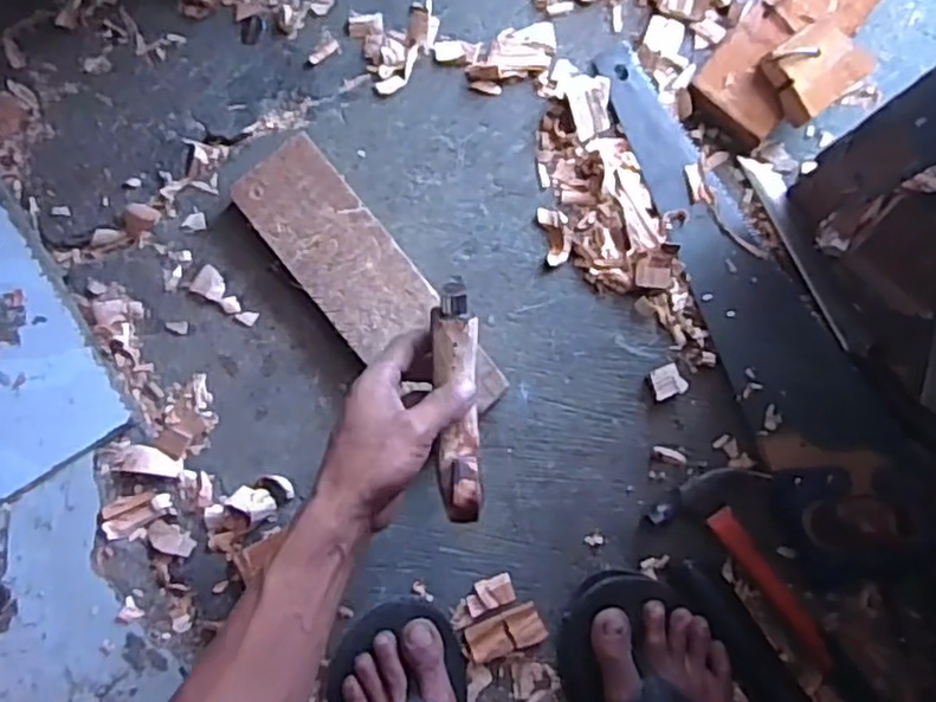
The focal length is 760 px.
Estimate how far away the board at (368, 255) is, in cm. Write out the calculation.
Opposite edges: (272, 150), (485, 412)
Real size ≈ 28.6 cm
Size in the image = sqrt((485 - 272)^2 + (412 - 150)^2) = 338 px
Distance from the camera = focal length * real size / size in the image = 760 * 28.6 / 338 = 64.3 cm
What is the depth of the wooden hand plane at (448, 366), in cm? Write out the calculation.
Opposite edges: (452, 281), (460, 522)
Real size ≈ 16.1 cm
Size in the image = sqrt((460 - 452)^2 + (522 - 281)^2) = 241 px
Distance from the camera = focal length * real size / size in the image = 760 * 16.1 / 241 = 50.8 cm
